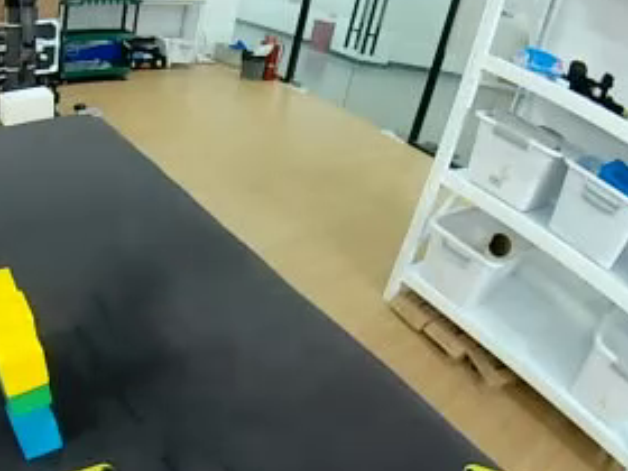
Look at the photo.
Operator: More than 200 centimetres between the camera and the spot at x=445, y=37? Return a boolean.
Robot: true
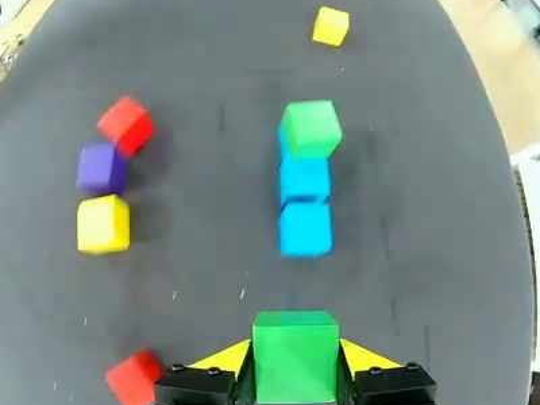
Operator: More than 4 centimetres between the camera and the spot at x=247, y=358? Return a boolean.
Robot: true
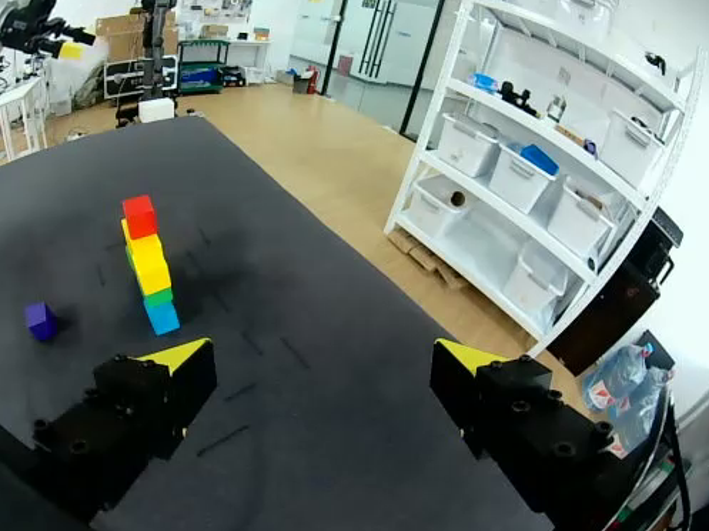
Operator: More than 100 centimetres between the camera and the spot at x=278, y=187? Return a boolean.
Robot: false
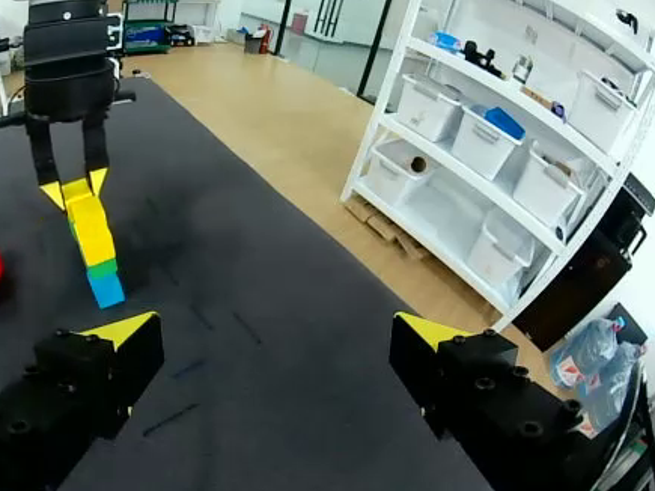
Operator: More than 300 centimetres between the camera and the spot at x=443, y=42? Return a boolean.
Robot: false
